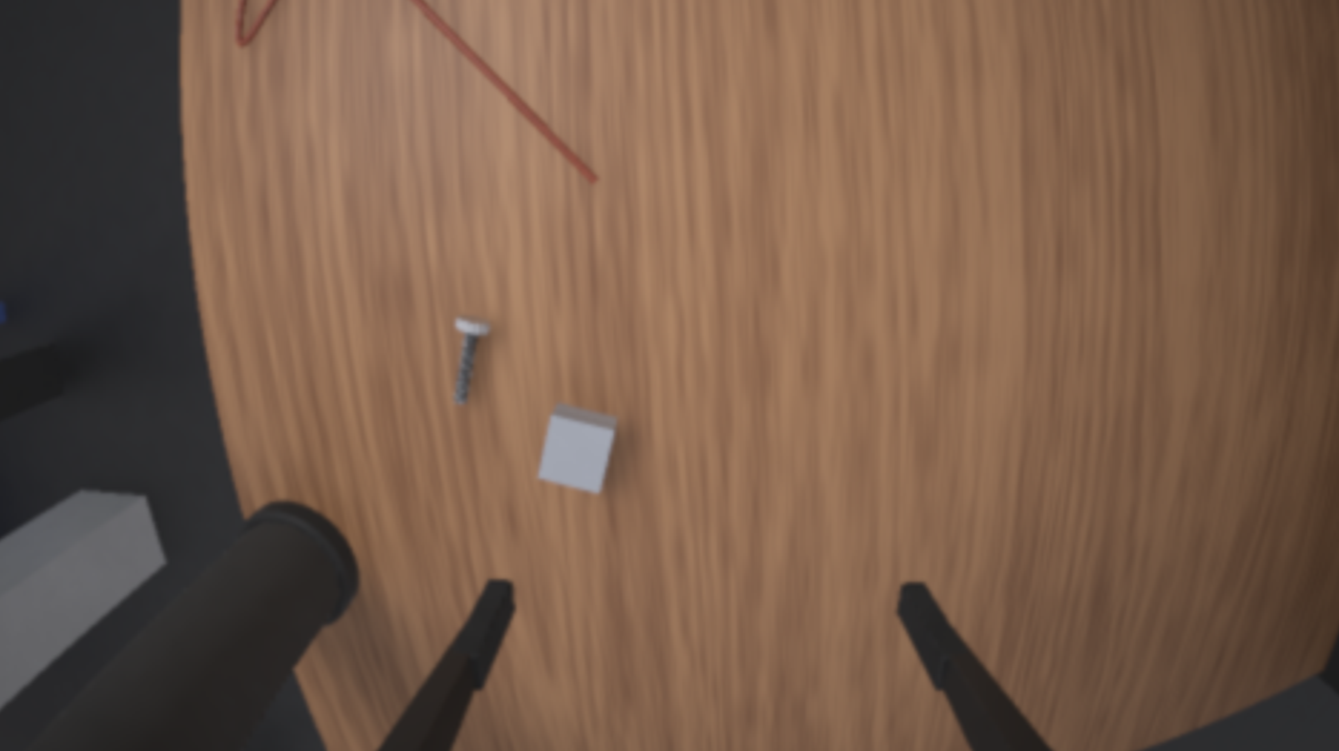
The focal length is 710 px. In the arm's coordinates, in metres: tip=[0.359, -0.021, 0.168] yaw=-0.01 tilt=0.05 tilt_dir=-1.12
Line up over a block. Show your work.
Block: pixel (577, 448)
Going straight down, the gripper lands at: (685, 355)
Gap right in the image ≈ -0.058 m
Gap up in the image ≈ -0.048 m
Image right, in the arm's axes = (cos(yaw), sin(yaw)) = (cos(-0.01), sin(-0.01)) = (1.000, -0.010)
Image up, in the arm's axes = (-sin(yaw), cos(yaw)) = (0.010, 1.000)
Move = gap right × image right + gap up × image up = -0.058 × (1.000, -0.010) + (-0.048) × (0.010, 1.000) = (-0.058, -0.047) m
Target = tip + move = (0.359, -0.021) + (-0.058, -0.047) = (0.301, -0.068) m
Distance to move = √((-0.058)² + (-0.047)²) = 0.075 m
Lined up already (within 0.02 m)? 0.075 ≥ 0.02, so no
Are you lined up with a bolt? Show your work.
Bolt: pixel (468, 351)
Going straight down, the gripper lands at: (685, 355)
Gap right in the image ≈ -0.118 m
Gap up in the image ≈ 0.003 m
Image right, in the arm's axes = (cos(yaw), sin(yaw)) = (cos(-0.01), sin(-0.01)) = (1.000, -0.010)
Image up, in the arm's axes = (-sin(yaw), cos(yaw)) = (0.010, 1.000)
Move = gap right × image right + gap up × image up = -0.118 × (1.000, -0.010) + 0.003 × (0.010, 1.000) = (-0.118, 0.004) m
Target = tip + move = (0.359, -0.021) + (-0.118, 0.004) = (0.241, -0.017) m
Distance to move = √((-0.118)² + 0.004²) = 0.118 m
Lined up (within 0.02 m)? 0.118 ≥ 0.02, so no
